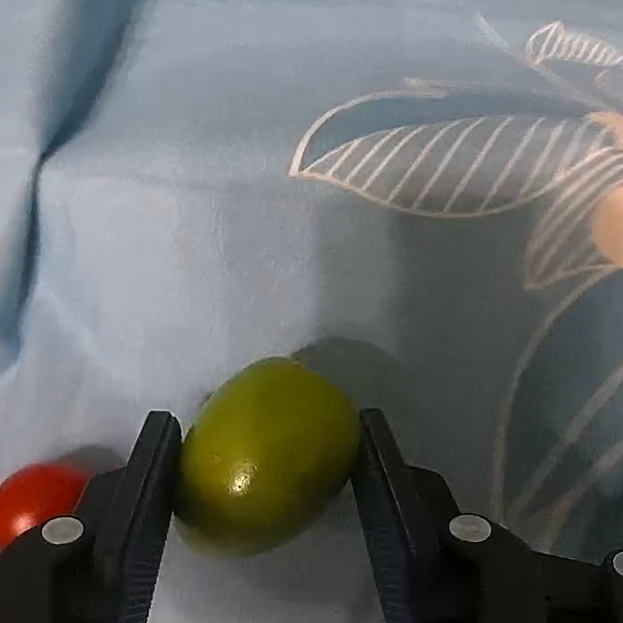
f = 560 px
Quick check: width of the glossy green oval fruit at pixel (266, 458)?
around 0.030 m
